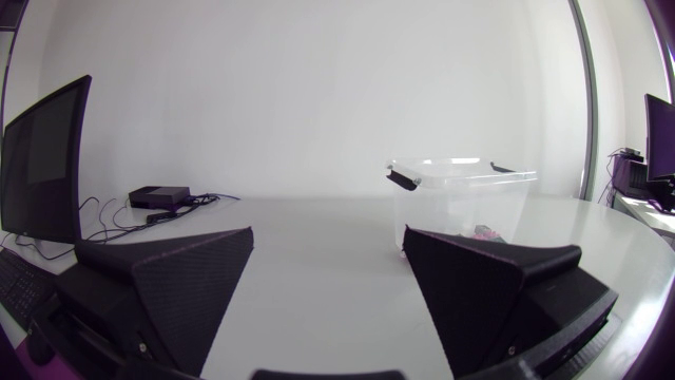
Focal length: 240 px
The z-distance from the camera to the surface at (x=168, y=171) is 82 cm.
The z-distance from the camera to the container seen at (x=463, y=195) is 32 cm.
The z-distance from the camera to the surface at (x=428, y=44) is 71 cm.
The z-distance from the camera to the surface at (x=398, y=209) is 46 cm.
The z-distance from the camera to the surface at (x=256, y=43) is 72 cm.
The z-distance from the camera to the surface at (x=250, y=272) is 39 cm.
